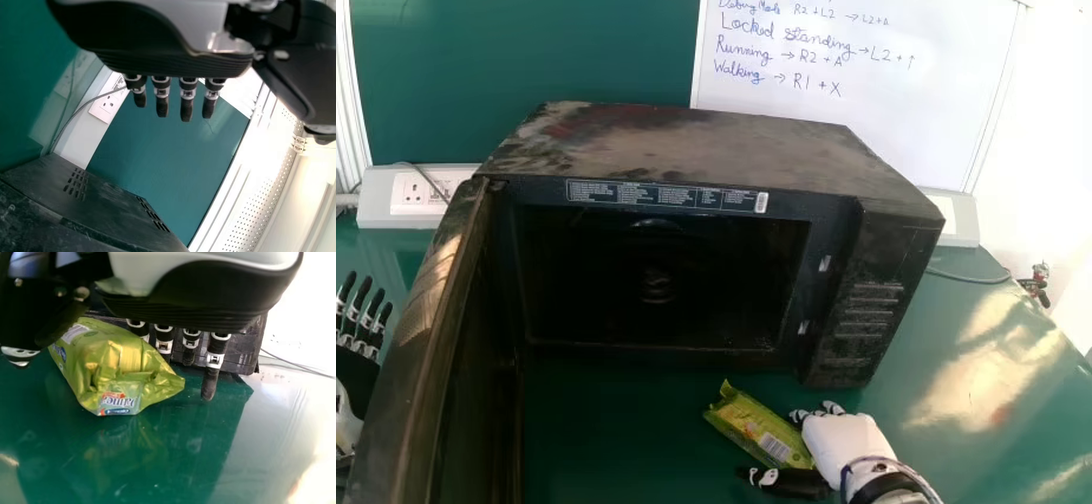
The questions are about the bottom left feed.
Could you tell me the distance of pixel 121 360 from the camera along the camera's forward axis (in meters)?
0.092

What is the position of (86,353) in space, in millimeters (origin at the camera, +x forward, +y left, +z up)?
(84, 42, 6)

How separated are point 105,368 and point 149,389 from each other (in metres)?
0.030

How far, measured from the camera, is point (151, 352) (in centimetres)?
10.4

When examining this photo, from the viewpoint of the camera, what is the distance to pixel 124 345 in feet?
0.311

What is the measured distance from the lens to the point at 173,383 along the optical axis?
0.104m

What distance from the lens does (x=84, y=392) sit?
0.082 metres

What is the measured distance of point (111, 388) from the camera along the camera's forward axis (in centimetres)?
9.1

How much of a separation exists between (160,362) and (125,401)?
2.9cm

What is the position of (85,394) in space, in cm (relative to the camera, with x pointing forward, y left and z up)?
(8.2, 4.1, -1.3)

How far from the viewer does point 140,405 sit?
0.108 metres

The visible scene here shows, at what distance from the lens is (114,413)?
0.099 m

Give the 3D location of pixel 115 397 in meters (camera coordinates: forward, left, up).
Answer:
(0.094, 0.030, -0.016)

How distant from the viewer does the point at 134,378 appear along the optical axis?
97 millimetres
